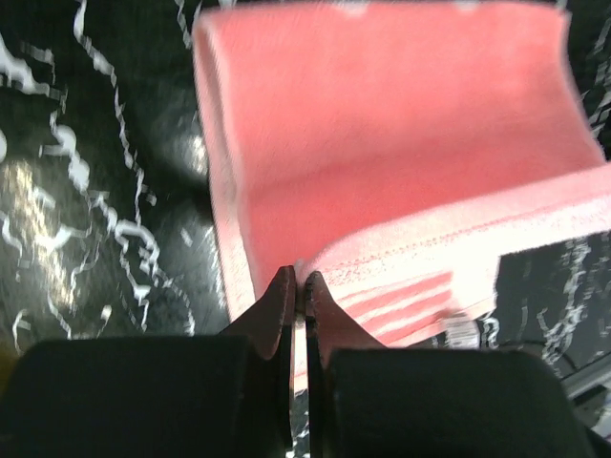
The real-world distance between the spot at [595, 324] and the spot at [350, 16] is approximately 47.7 centimeters.
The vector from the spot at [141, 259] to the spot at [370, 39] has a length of 18.2 centimeters.
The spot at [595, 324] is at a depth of 45.6 centimeters.
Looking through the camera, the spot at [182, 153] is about 19.5 centimeters away.
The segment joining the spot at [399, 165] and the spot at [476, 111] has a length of 7.6 centimeters.
